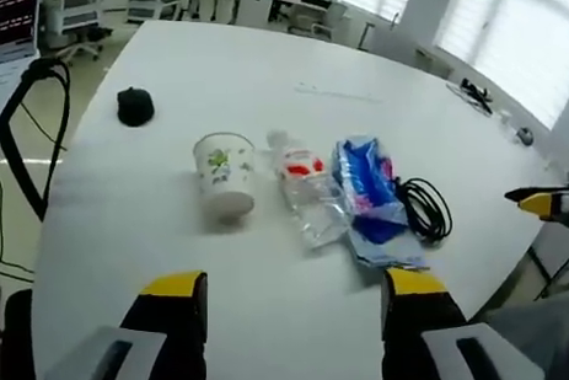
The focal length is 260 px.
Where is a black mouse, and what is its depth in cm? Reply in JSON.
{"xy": [135, 106], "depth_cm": 34.6}
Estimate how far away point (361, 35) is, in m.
3.351
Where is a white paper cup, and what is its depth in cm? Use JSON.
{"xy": [224, 154], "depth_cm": 27.1}
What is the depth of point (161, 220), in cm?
25.3
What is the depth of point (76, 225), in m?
0.204
